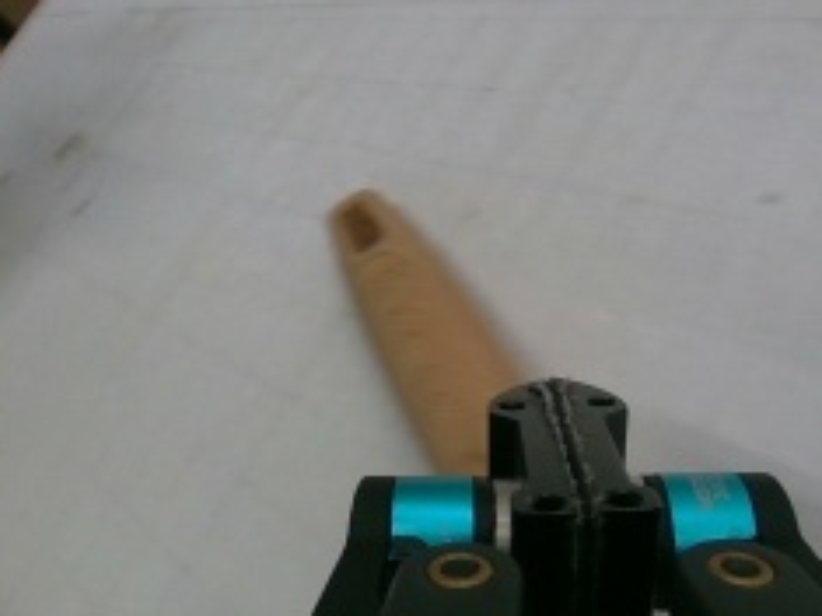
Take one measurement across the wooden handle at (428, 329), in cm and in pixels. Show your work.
Actual size ≈ 2.2 cm
Edges: (382, 352), (473, 307)
Apparent size = sqrt((473 - 382)^2 + (352 - 307)^2) = 102 px
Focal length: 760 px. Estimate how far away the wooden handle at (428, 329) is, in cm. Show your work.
Distance = focal length * actual size / apparent size = 760 * 2.2 / 102 = 16.4 cm
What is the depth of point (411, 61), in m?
0.223
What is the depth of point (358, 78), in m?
0.234
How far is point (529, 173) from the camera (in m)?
0.177
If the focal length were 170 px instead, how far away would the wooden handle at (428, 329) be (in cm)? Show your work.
Distance = focal length * actual size / apparent size = 170 * 2.2 / 102 = 3.7 cm
